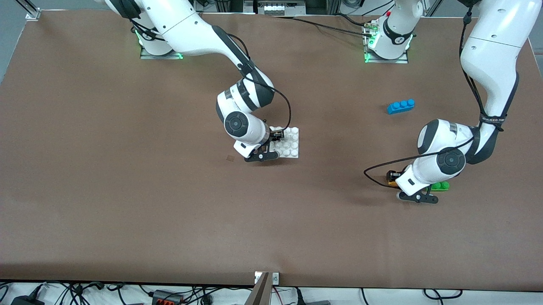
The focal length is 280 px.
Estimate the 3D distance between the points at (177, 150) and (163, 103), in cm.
23.1
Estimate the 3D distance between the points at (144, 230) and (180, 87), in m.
0.61
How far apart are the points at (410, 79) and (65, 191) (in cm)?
148.8
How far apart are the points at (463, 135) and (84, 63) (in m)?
1.50
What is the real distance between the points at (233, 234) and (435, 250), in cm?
73.0
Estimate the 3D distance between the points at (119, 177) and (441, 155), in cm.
110.0
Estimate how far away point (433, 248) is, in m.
1.00
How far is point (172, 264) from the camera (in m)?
0.98
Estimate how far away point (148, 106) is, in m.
1.19
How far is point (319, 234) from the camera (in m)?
1.01
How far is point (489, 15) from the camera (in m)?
0.63
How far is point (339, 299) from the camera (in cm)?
94.9
